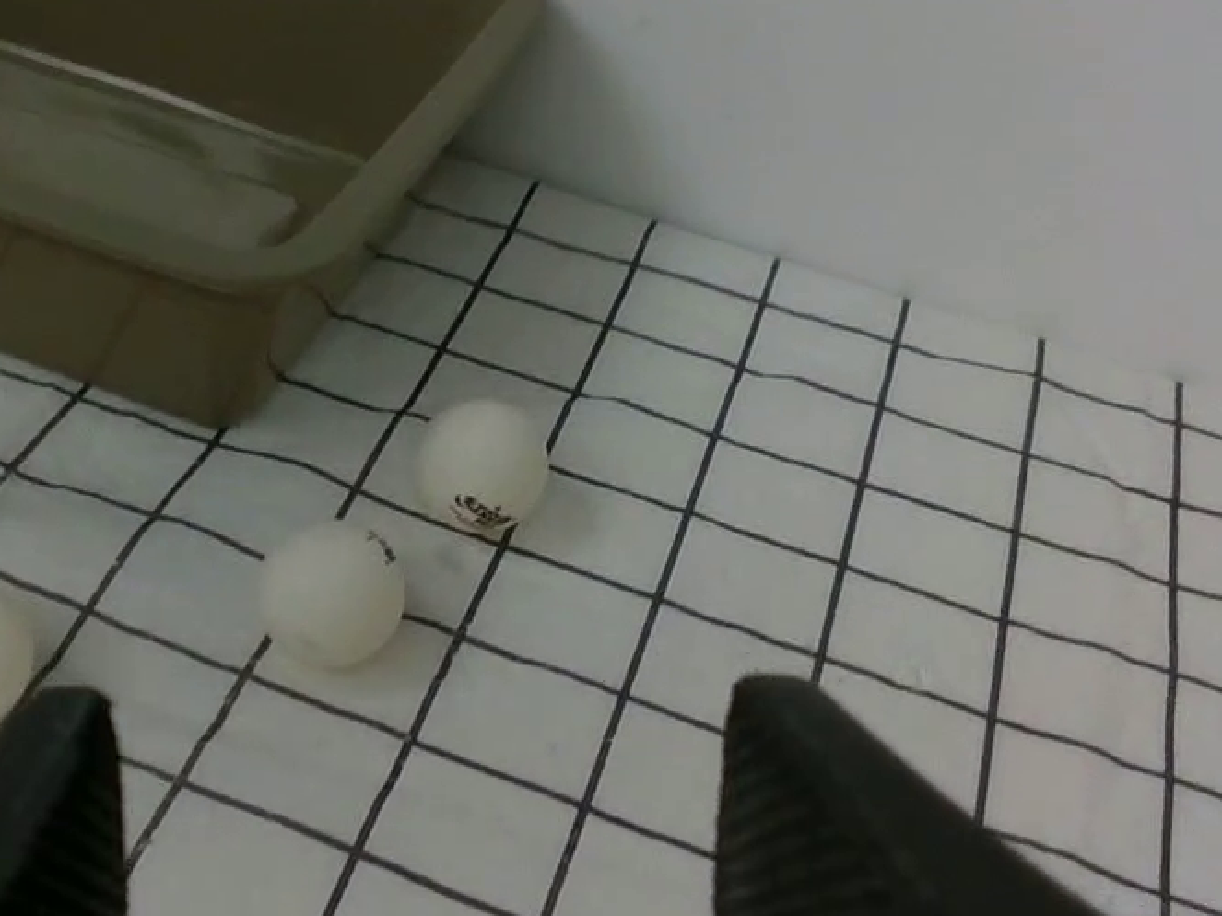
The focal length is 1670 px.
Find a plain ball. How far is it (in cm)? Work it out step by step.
Pixel: (332, 575)
Opposite edges: (332, 522), (332, 668)
Size in pixels = 668 - 522 = 146 px
Actual size ~ 3.6 cm
Distance from the camera = focal length * actual size / size in pixels = 1670 * 3.6 / 146 = 41.2 cm
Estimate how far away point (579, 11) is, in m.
0.573
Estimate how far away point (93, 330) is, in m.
0.451
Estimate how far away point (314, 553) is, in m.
0.413
